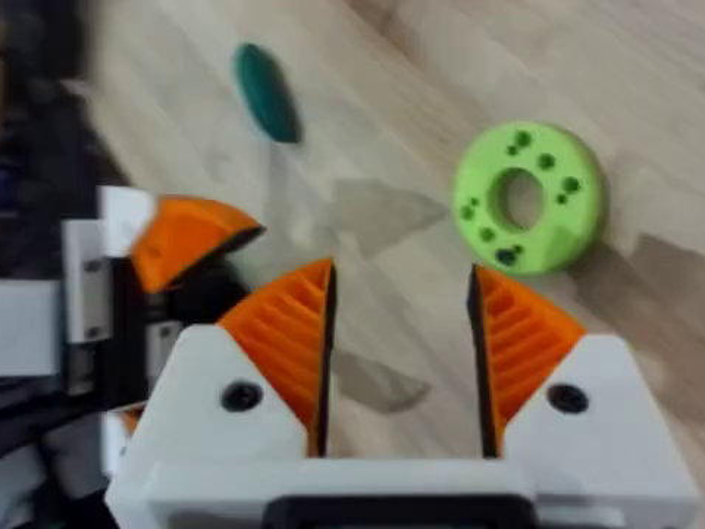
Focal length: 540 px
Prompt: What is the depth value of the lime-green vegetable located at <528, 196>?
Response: 31.8 centimeters

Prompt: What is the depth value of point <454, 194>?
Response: 33.7 centimeters

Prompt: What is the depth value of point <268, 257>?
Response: 51.9 centimeters

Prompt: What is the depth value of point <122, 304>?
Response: 33.8 centimeters

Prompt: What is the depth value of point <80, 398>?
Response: 34.2 centimeters

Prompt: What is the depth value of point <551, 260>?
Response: 29.6 centimeters

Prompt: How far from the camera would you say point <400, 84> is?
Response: 37.3 centimeters

